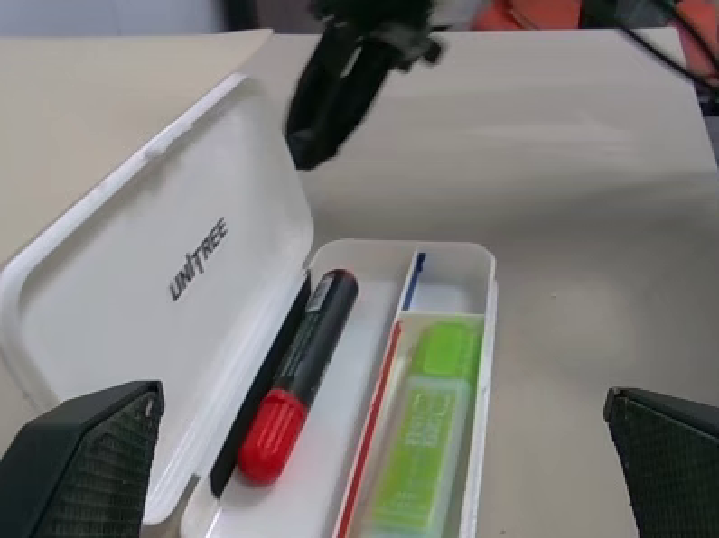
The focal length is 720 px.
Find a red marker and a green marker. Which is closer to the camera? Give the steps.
Red marker: pixel (280, 416), depth ≈ 25.9 cm
Green marker: pixel (401, 528), depth ≈ 22.7 cm
Depths: 22.7 < 25.9
Closer to the camera: green marker
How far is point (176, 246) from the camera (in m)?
0.248
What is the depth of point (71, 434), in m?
0.075
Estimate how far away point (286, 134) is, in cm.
33.2
